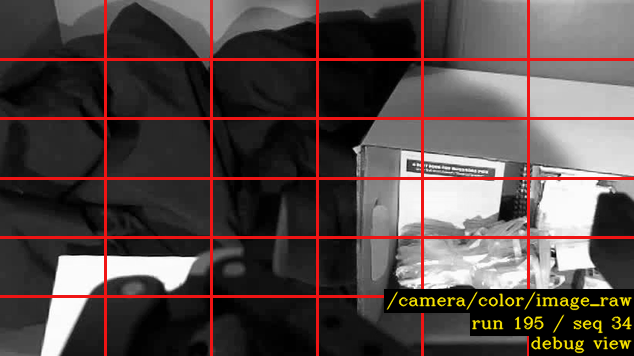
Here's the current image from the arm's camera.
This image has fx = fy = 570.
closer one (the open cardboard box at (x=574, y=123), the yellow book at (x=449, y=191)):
open cardboard box
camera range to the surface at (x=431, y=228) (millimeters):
826
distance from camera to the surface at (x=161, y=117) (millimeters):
703
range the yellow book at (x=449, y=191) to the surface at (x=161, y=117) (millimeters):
397
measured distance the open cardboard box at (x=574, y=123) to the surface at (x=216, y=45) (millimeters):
483
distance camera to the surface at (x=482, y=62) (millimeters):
745
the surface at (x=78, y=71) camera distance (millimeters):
753
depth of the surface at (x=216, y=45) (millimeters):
804
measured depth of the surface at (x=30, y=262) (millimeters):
731
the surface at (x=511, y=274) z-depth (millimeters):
741
